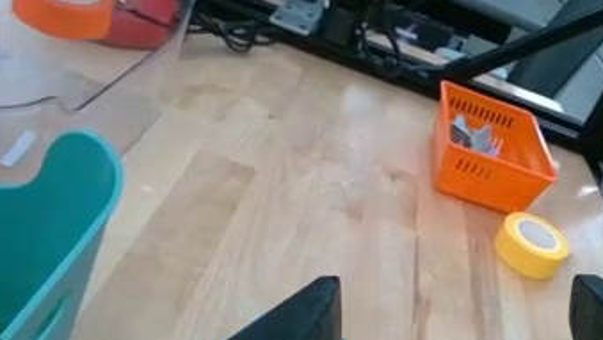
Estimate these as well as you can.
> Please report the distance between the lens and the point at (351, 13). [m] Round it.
The camera is separated from the point at (351, 13) by 0.71 metres.
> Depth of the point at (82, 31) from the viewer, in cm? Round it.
The point at (82, 31) has a depth from the camera of 44 centimetres.
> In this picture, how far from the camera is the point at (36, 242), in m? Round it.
Looking through the camera, the point at (36, 242) is about 0.28 metres away.
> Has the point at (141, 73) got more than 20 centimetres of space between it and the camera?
Yes
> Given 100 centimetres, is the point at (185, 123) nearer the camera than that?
Yes
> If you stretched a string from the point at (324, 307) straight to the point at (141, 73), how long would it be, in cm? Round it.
Measured point to point, the point at (324, 307) and the point at (141, 73) are 34 centimetres apart.
